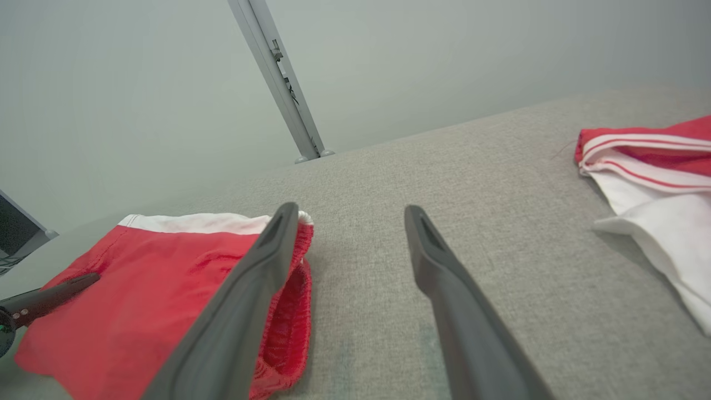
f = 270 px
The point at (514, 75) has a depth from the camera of 53 cm.
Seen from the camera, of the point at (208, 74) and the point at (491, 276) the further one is the point at (208, 74).
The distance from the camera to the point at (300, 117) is 63 cm.
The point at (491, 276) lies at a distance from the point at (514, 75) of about 53 cm.
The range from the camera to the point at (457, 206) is 21 cm.
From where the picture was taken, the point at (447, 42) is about 51 cm away.
